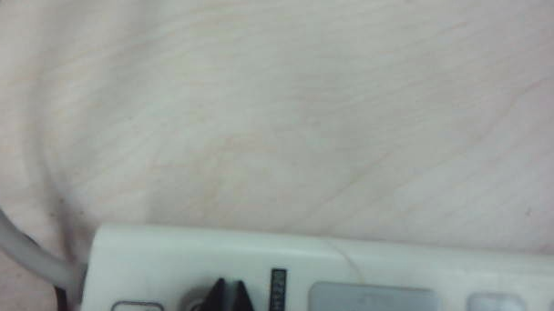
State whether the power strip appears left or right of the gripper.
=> right
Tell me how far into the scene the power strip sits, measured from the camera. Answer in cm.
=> 10.0 cm
